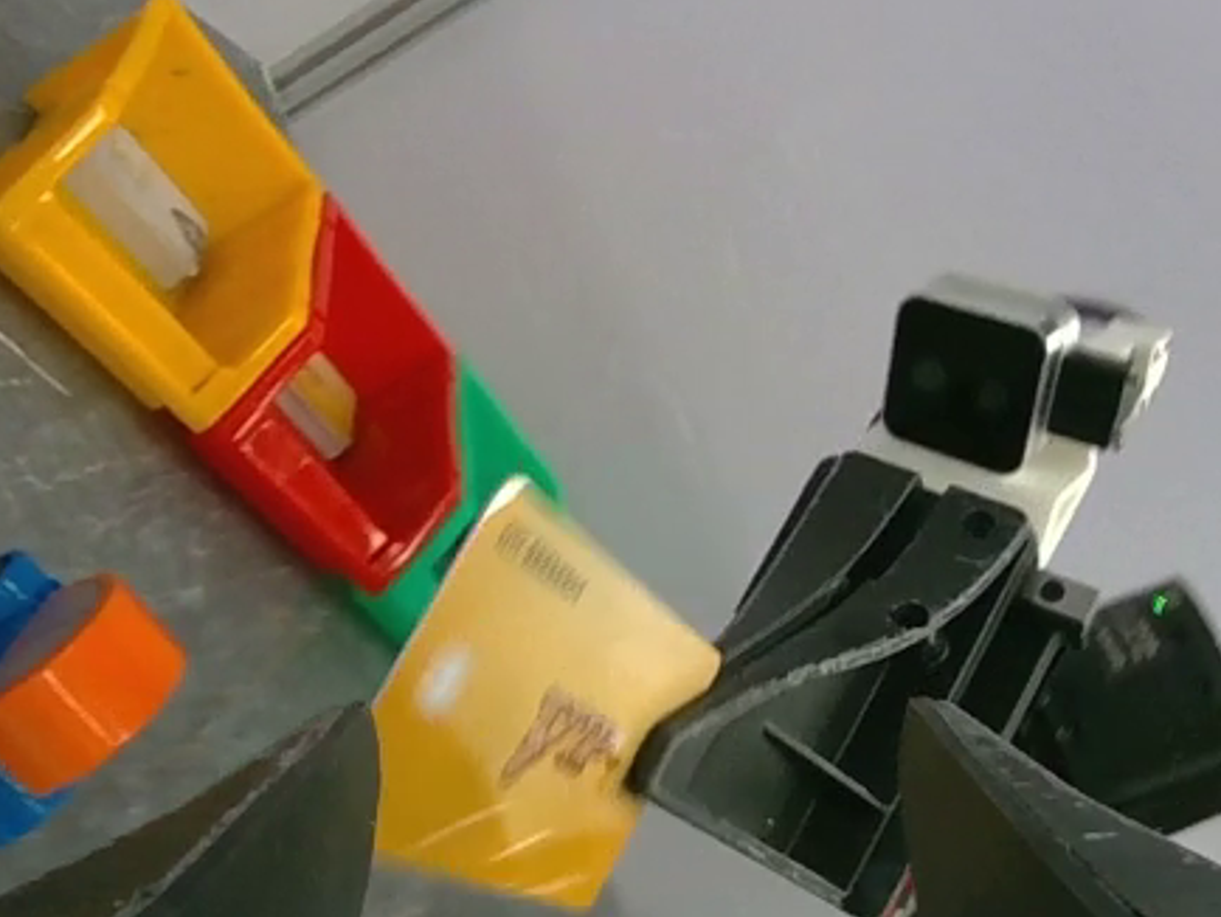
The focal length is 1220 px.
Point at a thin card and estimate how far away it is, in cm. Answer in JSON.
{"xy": [550, 665], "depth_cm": 20.0}
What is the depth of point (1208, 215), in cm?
73.7
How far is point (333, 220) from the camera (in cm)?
62.1
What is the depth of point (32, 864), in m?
0.375
